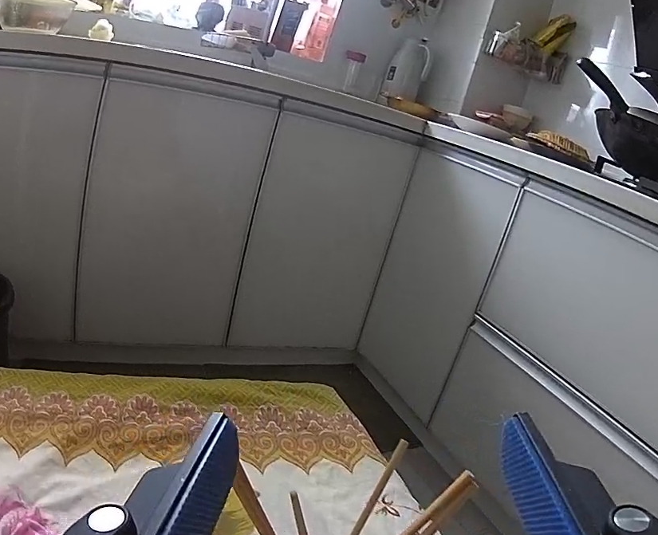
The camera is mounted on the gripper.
Work out how far the tabletop at column 612, row 194 is from the camera's viewpoint. In centimeters, please.
Answer:
74.5
From the camera's point of view, is the dark wok at column 652, row 147 more than 40 cm away? Yes or no?
Answer:
yes
What is the distance between the camera and the floral cloth at column 70, row 473? In centimeters, please.
Answer:
46.5
